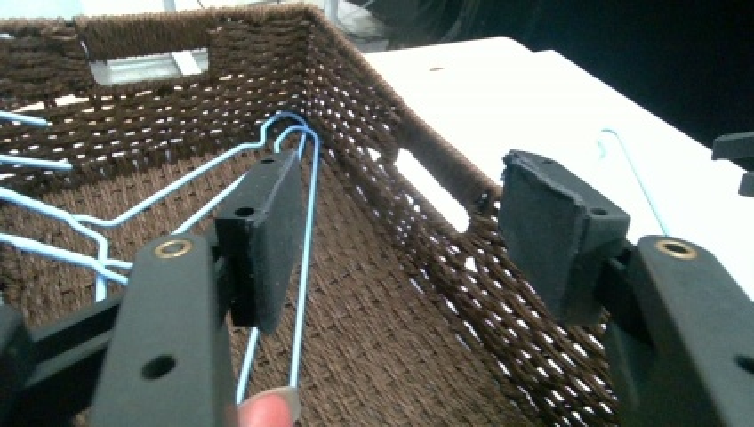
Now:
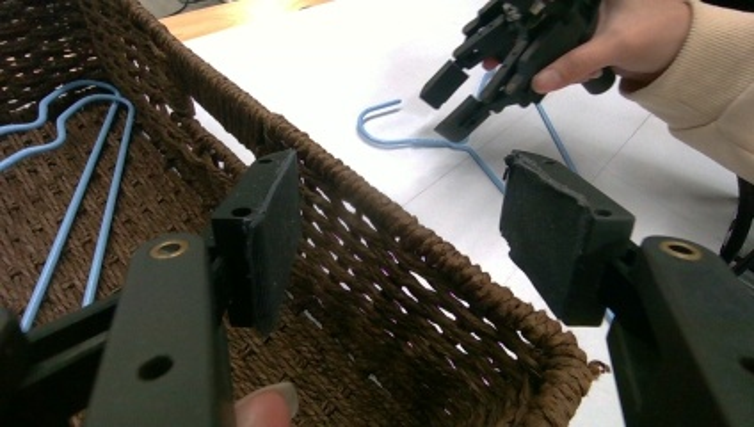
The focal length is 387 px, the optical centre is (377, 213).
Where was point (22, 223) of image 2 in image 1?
hidden
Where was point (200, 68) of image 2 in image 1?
[435, 137]
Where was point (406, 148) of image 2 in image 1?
hidden
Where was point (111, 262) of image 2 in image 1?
[311, 265]
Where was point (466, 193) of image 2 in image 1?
hidden
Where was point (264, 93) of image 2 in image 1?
hidden
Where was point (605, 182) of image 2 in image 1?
hidden
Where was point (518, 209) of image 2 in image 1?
on the gripper
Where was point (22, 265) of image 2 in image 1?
hidden
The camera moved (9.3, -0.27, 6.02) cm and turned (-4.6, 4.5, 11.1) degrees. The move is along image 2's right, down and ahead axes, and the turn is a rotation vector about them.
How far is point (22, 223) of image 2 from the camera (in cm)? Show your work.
Match in image 1: hidden, so can't triangulate
Depth by eye ≈ 23.7 cm
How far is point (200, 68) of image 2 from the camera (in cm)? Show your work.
Match in image 1: (435, 137)
Lens distortion: small
Corrected for the turn = (435, 137) rotated by (4.6, -4.5, -11.1) degrees = (386, 98)
Shift in x = 386 - 200 = 186 px
Pixels from centre = 386 - 377 = 9 px
Depth = (focal length * move right - pixels from centre * move ahead) / shift = (387 * 9.3 - 9 * 6.02) / 186 = (3599.1 - 54.18) / 186 = 3544.92 / 186 = 19.1 cm
